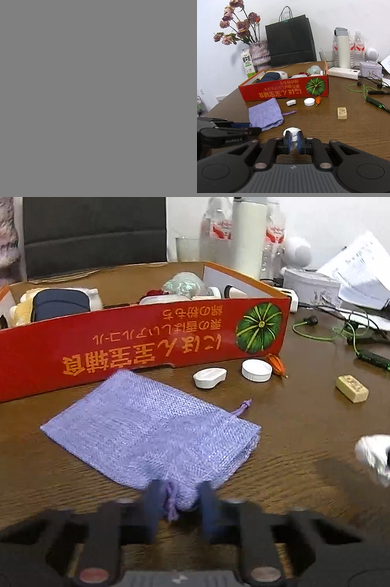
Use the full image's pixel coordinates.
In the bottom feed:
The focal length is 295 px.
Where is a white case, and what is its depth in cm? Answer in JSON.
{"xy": [209, 378], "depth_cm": 25.2}
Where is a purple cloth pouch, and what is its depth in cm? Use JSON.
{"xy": [153, 434], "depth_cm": 20.5}
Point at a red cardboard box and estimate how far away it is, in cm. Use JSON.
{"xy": [120, 354], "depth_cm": 25.6}
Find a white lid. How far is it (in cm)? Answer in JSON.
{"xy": [257, 370], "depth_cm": 27.6}
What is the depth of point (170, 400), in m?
0.23
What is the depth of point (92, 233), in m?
0.42
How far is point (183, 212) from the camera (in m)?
0.52
